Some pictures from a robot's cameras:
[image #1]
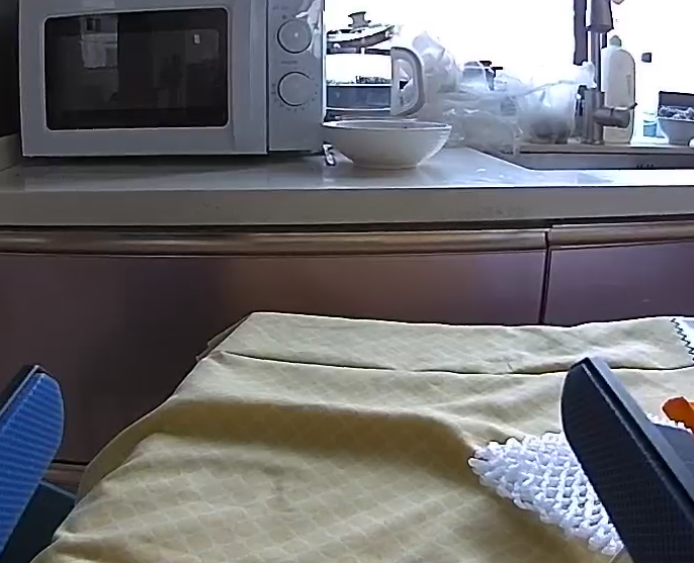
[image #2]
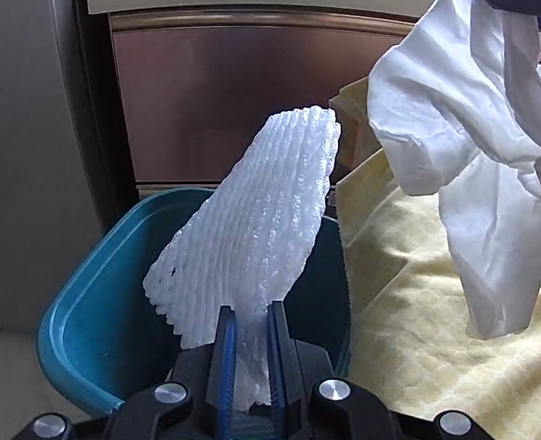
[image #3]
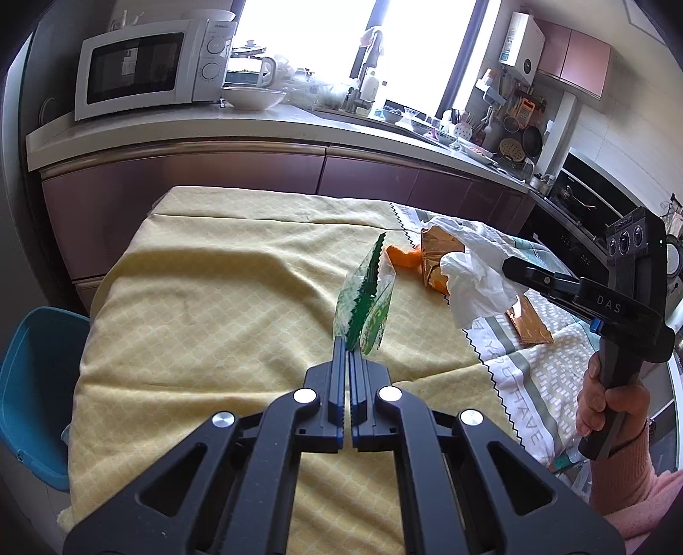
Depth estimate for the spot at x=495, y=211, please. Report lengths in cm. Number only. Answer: 121.5
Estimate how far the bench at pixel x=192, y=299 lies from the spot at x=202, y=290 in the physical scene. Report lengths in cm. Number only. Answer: 1.3
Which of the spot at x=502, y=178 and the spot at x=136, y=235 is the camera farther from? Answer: spot at x=502, y=178
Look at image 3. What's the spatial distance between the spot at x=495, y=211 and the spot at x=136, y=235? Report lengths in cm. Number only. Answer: 147.0
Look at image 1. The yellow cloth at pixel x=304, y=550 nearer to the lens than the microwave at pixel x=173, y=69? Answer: Yes.
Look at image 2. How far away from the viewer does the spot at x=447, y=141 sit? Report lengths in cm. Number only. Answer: 11.2
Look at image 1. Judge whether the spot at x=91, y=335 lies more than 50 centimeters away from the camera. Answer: Yes.
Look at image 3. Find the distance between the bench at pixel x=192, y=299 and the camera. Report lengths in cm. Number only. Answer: 20.0
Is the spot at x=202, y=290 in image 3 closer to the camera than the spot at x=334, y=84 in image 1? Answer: Yes.
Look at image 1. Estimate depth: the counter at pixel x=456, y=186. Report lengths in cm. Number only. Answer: 70.1
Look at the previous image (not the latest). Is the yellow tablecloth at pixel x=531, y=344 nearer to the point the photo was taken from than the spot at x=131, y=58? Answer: Yes.
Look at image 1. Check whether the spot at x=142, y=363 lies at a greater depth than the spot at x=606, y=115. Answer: No.
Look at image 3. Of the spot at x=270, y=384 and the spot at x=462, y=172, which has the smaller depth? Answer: spot at x=270, y=384
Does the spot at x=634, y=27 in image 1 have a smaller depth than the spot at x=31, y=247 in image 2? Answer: No.
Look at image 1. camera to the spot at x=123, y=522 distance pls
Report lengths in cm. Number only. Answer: 26.6
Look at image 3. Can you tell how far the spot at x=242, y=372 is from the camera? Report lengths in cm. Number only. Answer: 16.8
